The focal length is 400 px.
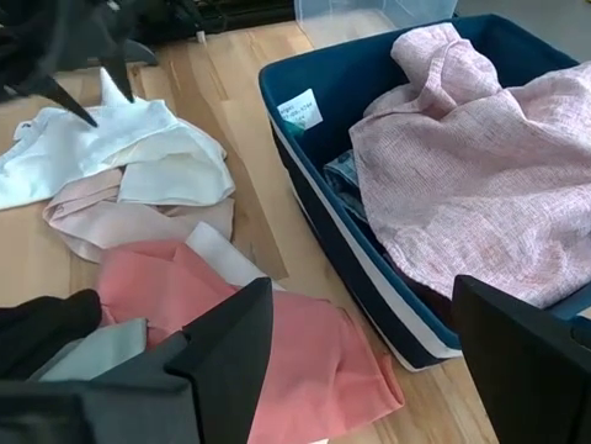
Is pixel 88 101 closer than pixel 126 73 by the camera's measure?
No

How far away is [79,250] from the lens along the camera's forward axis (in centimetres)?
39.8

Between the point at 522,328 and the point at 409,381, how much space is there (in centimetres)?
26.8

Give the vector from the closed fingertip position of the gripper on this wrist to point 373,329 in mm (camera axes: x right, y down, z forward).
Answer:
(46, 73, 227)

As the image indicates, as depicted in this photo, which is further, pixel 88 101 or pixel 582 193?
pixel 88 101

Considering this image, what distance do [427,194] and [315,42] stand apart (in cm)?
37.6

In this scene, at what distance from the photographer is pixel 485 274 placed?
0.249 meters

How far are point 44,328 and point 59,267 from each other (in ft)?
0.289

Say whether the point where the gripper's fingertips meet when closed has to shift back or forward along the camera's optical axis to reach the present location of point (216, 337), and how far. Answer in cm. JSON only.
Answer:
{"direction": "back", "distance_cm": 3.6}

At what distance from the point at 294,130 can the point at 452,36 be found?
0.571 ft

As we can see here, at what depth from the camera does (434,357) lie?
0.795 ft

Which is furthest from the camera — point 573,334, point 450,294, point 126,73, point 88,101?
point 88,101

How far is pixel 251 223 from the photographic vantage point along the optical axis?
412mm

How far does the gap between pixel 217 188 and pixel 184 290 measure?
134mm

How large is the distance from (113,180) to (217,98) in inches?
7.19

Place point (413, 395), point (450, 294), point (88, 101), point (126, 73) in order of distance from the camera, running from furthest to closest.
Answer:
point (88, 101) > point (126, 73) > point (413, 395) > point (450, 294)

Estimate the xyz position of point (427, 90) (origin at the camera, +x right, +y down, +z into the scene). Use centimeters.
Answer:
(10.8, -10.7, 31.5)

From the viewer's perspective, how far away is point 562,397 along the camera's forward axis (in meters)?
0.060

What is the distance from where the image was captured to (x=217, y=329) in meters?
0.074

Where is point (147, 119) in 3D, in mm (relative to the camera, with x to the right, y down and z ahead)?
(-159, -112, 448)

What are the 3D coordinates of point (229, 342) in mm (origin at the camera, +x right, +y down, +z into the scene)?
(-11, 21, 72)

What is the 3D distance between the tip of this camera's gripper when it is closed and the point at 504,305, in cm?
3.6

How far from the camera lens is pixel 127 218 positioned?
0.415 meters

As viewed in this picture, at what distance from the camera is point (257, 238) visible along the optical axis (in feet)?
1.313

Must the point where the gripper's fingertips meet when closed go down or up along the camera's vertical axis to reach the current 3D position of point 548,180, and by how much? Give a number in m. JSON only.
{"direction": "up", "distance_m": 0.048}

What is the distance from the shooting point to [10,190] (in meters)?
0.432
